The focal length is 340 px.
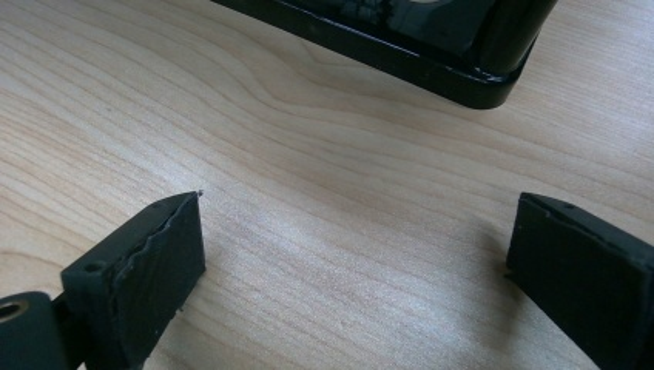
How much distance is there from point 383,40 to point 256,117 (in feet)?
0.179

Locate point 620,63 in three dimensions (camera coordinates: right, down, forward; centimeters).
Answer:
(11.8, -4.9, 13.3)

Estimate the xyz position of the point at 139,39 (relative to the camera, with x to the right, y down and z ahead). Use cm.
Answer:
(-7.8, -6.2, 14.0)

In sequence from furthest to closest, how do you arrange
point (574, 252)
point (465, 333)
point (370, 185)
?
1. point (370, 185)
2. point (465, 333)
3. point (574, 252)

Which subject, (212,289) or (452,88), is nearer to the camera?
(212,289)

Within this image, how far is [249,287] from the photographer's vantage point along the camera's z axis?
9.5 cm

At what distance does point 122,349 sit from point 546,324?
0.101 meters

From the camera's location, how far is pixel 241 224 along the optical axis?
103 millimetres

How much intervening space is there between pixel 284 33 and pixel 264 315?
11.2 cm

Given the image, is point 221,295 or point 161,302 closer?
point 161,302

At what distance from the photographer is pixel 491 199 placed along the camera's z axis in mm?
107

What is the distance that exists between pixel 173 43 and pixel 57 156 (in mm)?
62

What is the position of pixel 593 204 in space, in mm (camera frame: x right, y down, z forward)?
(85, 6, 106)

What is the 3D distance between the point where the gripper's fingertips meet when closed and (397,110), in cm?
4.1

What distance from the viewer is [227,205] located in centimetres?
10.6

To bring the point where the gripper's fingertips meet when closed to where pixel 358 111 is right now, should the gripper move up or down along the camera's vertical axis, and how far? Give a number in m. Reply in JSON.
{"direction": "up", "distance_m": 0.035}

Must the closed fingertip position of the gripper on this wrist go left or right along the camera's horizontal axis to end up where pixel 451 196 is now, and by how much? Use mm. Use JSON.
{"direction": "right", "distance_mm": 31}

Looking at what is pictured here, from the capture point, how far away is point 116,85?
0.422 ft

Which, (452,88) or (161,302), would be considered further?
(452,88)

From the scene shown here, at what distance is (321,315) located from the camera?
0.091 meters

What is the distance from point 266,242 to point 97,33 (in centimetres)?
12.2

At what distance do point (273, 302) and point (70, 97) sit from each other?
0.111m

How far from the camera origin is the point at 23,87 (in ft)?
0.421

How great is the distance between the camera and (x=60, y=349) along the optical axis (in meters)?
0.052

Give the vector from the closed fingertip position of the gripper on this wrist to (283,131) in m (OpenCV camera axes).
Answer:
(-0.024, -0.027, 0.006)

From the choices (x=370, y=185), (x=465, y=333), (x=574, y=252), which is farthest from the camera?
(x=370, y=185)

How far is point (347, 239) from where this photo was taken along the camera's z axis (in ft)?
0.331
